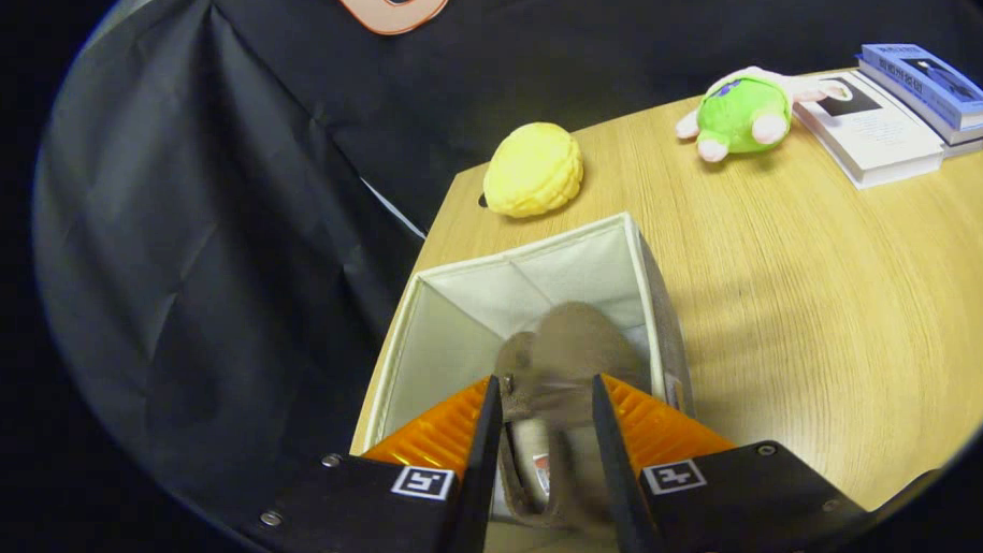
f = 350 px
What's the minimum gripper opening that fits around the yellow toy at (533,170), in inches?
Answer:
6
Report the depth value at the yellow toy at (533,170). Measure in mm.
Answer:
486
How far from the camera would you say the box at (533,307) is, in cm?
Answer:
30
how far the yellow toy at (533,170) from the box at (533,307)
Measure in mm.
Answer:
257
